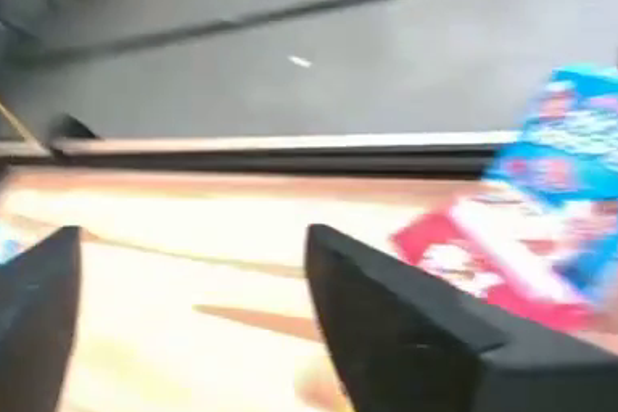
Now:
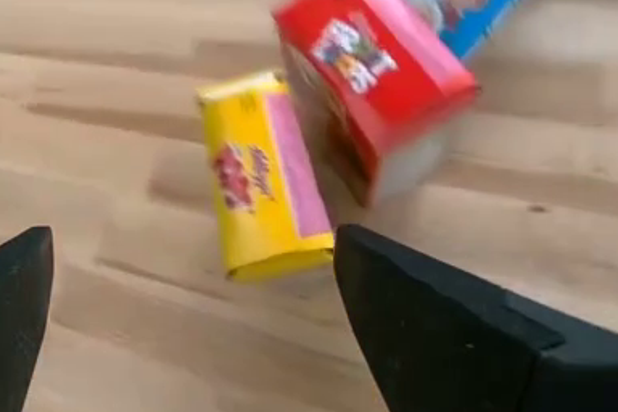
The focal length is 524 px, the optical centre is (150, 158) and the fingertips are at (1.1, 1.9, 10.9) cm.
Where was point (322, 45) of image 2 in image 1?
[429, 261]
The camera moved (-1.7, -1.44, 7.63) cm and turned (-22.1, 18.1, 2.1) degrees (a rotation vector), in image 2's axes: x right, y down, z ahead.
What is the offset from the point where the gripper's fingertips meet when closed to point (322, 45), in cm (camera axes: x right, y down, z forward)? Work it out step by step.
Same point in image 1: (429, 261)
Lens distortion: small
Without the rotation = (429, 261) rotated by (22.1, -18.1, -2.1) degrees = (240, 48)
Parallax in x = 240 - 322 = -82 px
Pixels from centre = 240 - 150 = 90 px
Depth = (focal length · move right - pixels from centre · move ahead) / parallax = (524 · (-1.7) - 90 · 7.63) / (-82) = (-890.8 - 686.7) / (-82) = -1577.5 / (-82) = 19.2 cm
Right of the camera = (x - centre x) · depth / focal length = (322 - 150) · 19.2 / 524 = 6.3 cm
Down from the camera = (y - centre y) · depth / focal length = (45 - 158) · 19.2 / 524 = -4.1 cm
Offset = (right, down, depth) - fingertips = (6.3, -4.1, 19.2) - (1.1, 1.9, 10.9) = (5.2, -6.0, 8.3) cm
Would the fingertips close on that exact spot? no
